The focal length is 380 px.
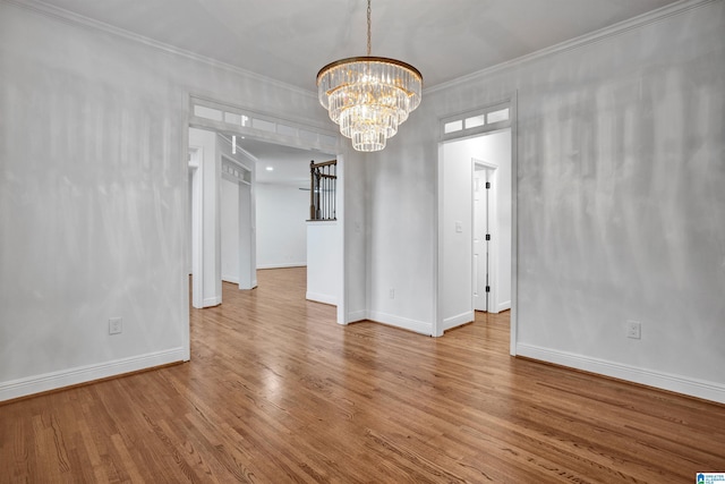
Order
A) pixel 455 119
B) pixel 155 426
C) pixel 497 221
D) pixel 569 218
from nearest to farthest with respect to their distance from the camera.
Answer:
1. pixel 155 426
2. pixel 569 218
3. pixel 455 119
4. pixel 497 221

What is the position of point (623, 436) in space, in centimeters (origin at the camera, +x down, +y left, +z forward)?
(110, -148, 214)

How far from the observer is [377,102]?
2252 millimetres

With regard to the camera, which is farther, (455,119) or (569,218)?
(455,119)

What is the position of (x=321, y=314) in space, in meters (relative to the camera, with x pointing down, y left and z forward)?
(1.03, 0.58, 5.34)

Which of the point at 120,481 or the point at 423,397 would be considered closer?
the point at 120,481

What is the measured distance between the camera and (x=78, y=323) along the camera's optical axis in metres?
2.86

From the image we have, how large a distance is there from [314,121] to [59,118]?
2347 millimetres

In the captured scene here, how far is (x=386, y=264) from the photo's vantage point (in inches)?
187

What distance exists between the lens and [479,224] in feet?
17.5

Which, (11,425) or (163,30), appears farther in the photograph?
(163,30)

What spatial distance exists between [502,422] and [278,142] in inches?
129

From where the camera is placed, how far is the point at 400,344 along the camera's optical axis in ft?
12.9

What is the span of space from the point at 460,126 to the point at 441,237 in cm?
121

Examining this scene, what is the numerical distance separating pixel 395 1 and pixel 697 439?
326 cm

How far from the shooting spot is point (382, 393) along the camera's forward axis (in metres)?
2.71

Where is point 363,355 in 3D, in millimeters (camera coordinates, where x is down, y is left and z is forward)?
(1070, -5, 3564)

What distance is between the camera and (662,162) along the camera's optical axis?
2.79 metres

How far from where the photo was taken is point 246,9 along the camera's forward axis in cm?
273

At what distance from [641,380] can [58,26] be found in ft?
16.7

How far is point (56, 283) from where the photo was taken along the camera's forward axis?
9.08 feet

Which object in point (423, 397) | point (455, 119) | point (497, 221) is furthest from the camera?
point (497, 221)

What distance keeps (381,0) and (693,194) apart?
258cm
